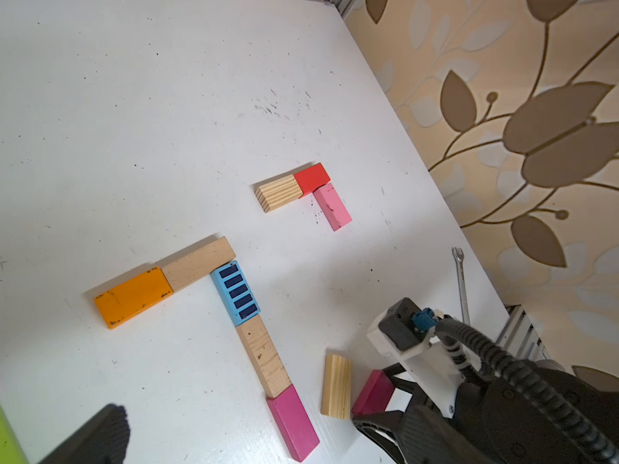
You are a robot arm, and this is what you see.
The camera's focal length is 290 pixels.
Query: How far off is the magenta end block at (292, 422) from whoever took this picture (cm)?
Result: about 27.9 cm
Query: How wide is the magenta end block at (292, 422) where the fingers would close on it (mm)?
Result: about 30 mm
